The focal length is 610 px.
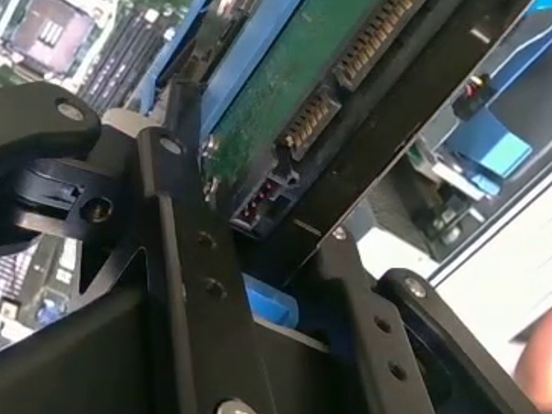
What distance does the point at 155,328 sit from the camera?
0.262ft

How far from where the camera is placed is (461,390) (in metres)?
0.109

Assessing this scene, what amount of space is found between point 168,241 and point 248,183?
31 mm

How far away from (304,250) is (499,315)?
0.681 metres

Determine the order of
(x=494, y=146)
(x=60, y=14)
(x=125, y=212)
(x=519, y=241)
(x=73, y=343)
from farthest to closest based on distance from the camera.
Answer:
(x=519, y=241) → (x=60, y=14) → (x=494, y=146) → (x=125, y=212) → (x=73, y=343)

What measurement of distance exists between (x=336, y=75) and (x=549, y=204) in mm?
619

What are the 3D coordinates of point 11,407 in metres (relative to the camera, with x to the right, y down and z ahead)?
(-0.028, 0.021, 0.062)

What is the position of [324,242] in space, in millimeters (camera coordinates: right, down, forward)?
(9, 7, 124)

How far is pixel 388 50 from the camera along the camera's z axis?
0.331 ft

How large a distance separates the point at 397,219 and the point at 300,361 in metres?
0.365

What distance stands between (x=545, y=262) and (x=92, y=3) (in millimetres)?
554

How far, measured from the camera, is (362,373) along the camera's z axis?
0.297 feet

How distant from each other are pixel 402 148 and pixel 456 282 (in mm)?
372

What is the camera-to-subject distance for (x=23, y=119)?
9.3 cm

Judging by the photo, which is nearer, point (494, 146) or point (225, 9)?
point (225, 9)

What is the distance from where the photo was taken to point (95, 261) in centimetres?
10.8

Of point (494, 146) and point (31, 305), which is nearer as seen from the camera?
point (494, 146)

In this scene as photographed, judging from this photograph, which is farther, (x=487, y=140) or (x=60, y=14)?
(x=60, y=14)

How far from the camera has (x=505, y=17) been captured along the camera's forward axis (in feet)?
0.316

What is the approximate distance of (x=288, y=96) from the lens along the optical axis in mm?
115

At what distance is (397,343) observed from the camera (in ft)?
0.328

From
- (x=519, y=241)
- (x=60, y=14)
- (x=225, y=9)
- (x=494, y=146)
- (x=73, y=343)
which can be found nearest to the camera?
(x=73, y=343)

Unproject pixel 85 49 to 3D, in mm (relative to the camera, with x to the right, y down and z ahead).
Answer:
(-155, -128, 470)
